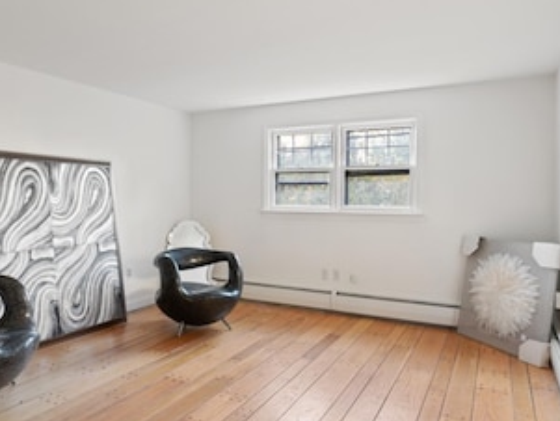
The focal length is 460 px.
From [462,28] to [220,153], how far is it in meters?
3.33

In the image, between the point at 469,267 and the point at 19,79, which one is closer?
the point at 19,79

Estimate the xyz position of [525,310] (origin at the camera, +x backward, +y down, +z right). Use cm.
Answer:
(-421, 80, 193)

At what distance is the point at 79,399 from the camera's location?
2.80 metres

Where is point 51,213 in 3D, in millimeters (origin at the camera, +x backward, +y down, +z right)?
(-3903, 24, -2117)

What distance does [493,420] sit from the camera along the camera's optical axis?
300 cm

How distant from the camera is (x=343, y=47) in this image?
11.6 feet

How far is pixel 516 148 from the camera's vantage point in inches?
187

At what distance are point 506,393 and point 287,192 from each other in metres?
3.06

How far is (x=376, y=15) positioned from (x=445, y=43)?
0.87 m

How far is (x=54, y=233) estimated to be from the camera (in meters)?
3.93

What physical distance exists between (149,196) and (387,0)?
3.52 metres

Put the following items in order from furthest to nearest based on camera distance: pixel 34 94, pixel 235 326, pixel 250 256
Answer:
pixel 250 256 → pixel 235 326 → pixel 34 94

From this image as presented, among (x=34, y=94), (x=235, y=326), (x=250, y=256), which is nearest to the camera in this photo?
(x=34, y=94)

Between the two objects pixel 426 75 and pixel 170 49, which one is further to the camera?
pixel 426 75

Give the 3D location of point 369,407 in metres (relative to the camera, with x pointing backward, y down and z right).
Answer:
(-3.05, 1.21, 0.51)

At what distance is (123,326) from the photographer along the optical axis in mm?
4452

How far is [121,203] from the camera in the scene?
4.87 m

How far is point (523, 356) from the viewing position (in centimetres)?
405

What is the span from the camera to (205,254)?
4927 mm

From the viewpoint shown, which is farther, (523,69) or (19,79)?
(523,69)

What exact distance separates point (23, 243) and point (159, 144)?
7.38 feet

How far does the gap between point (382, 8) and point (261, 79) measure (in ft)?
5.71
